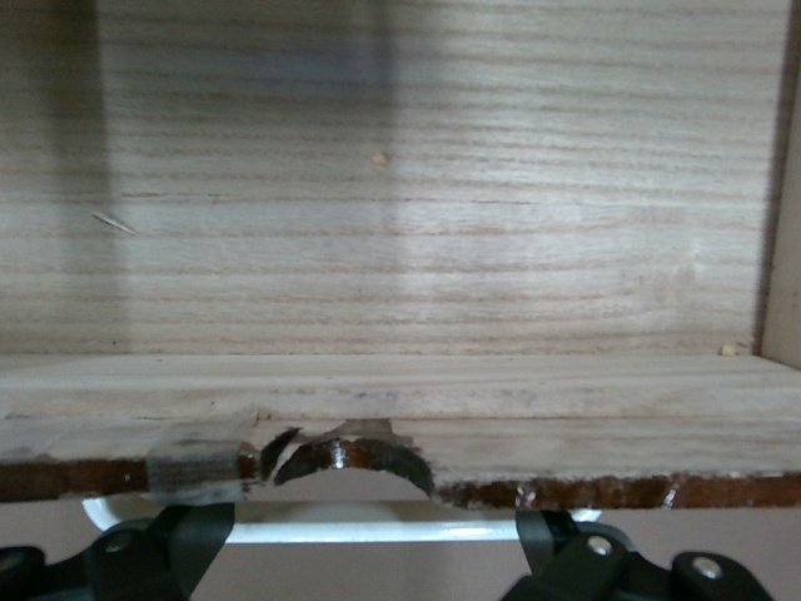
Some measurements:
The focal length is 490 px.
Q1. In this image, is the white handle at x=376, y=530 less than 2 centimeters from the tips of the fingers?
A1. no

